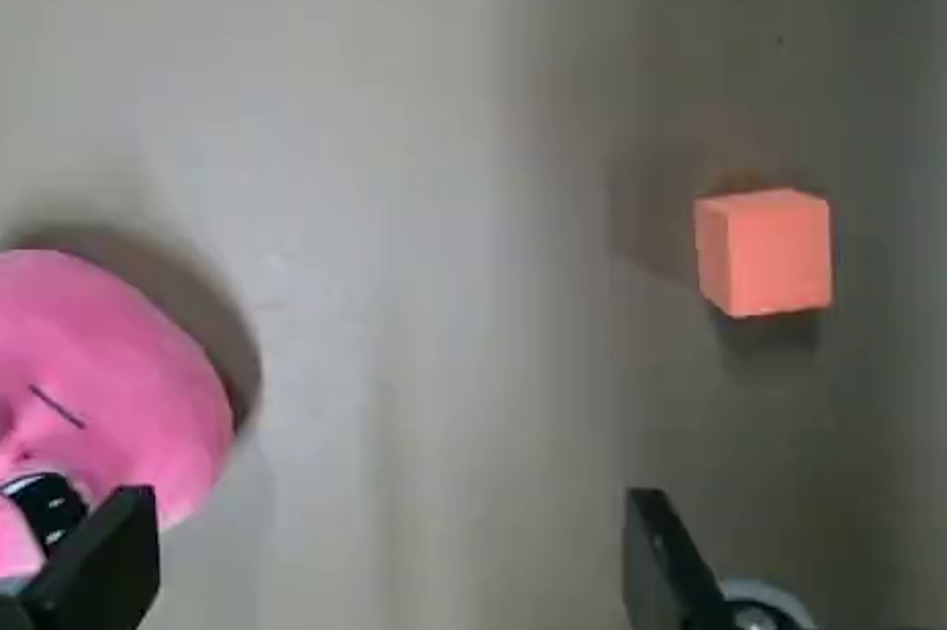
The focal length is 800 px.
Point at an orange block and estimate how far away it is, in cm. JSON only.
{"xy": [763, 242], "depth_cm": 45.6}
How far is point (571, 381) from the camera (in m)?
0.54
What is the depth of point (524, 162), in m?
0.51
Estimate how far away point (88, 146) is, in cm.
50.7
